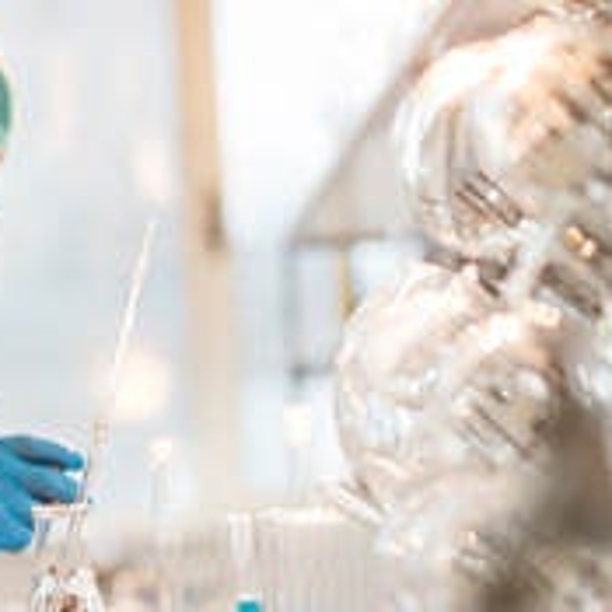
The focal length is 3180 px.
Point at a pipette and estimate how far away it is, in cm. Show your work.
Position in the image: (117, 379)
Edges: (68, 557), (155, 218)
Apparent size = sqrt((155 - 68)^2 + (557 - 218)^2) = 350 px
Actual size: about 28.3 cm
Depth = focal length * actual size / apparent size = 3180 * 28.3 / 350 = 257.1 cm
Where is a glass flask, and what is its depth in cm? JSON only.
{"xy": [533, 131], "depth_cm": 194.9}
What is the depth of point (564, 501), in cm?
134.1
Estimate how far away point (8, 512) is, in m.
2.785
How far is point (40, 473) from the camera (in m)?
2.813
